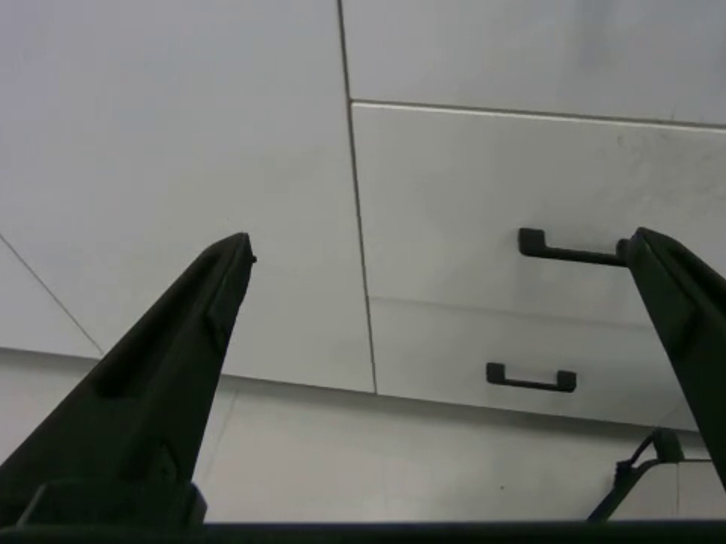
The estimated depth of point x=392, y=372 from the camera is 22.2 inches.
The estimated depth of point x=593, y=43 from the camera is 10.2 inches.
The estimated depth of point x=2, y=452 from the camera is 27.5 inches.
